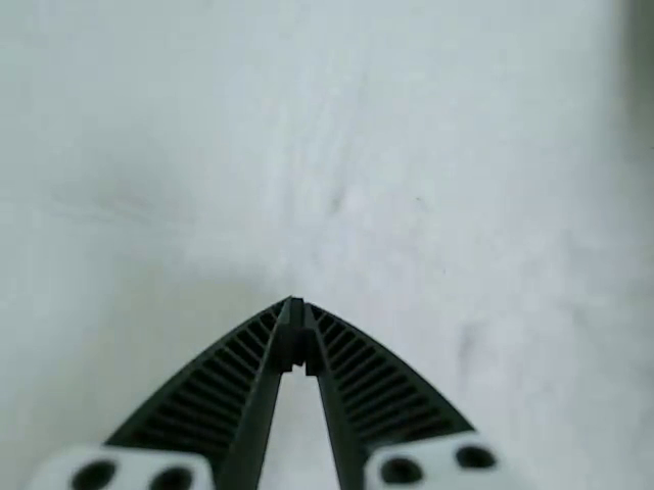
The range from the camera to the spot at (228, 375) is 10 cm.
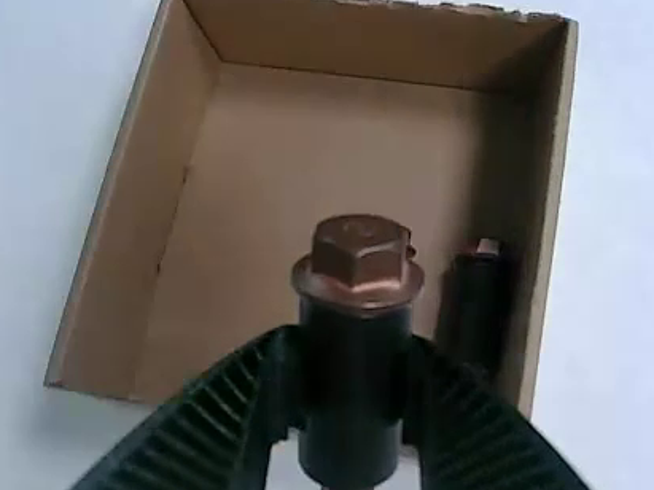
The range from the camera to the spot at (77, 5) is 35 cm.
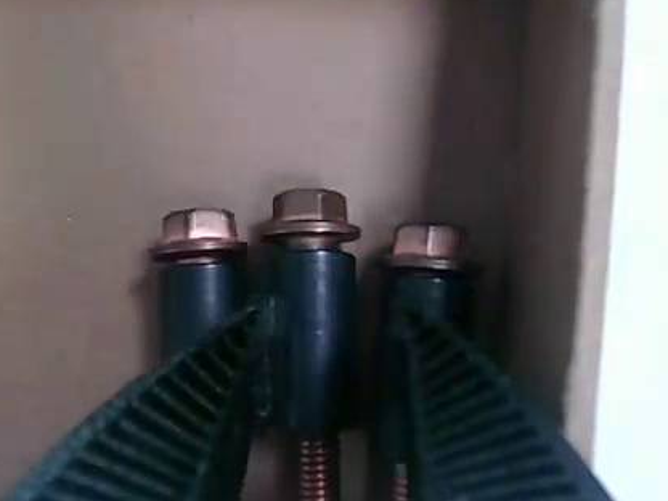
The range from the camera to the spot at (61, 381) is 16 cm.
